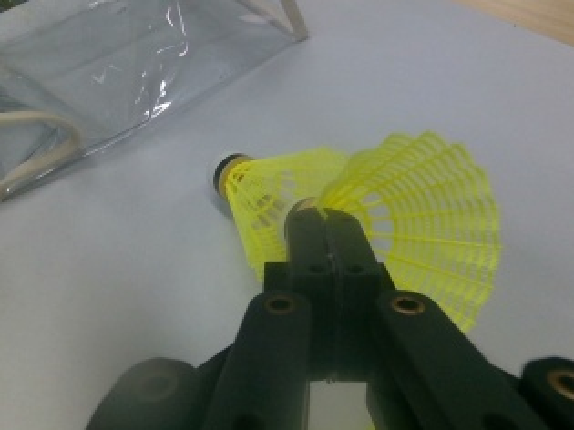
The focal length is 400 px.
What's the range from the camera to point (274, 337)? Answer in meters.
0.064
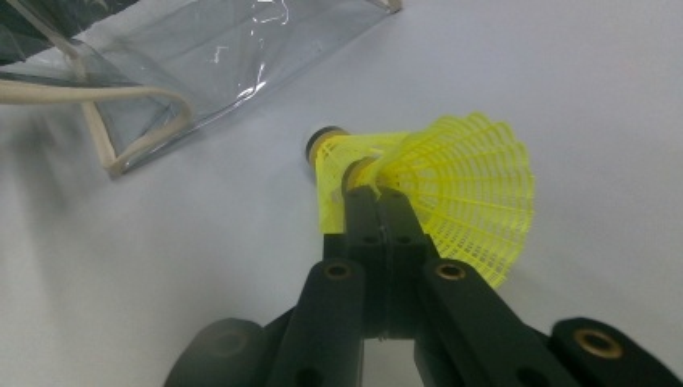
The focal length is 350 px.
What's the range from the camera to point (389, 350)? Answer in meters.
0.140
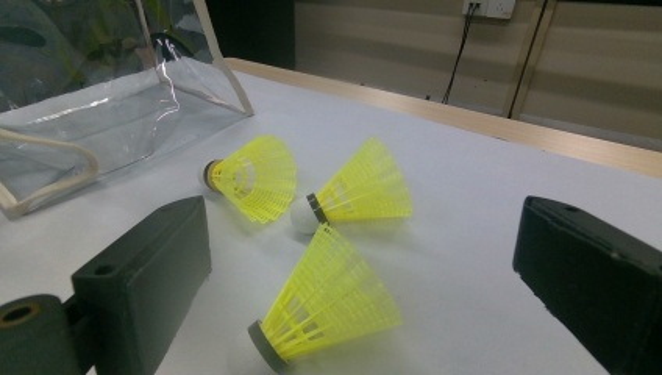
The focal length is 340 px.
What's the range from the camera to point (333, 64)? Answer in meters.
1.687
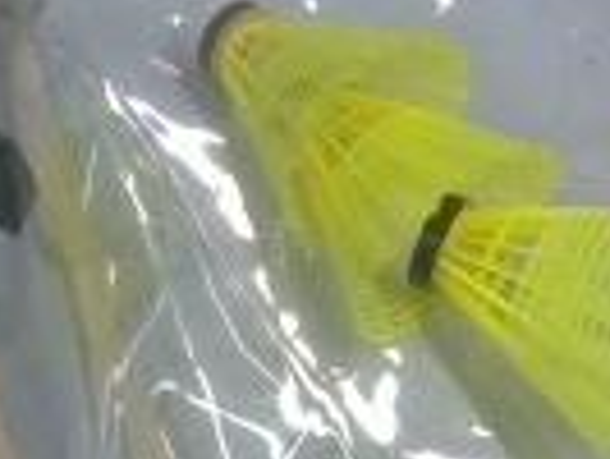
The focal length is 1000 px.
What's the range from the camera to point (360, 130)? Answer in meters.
0.261
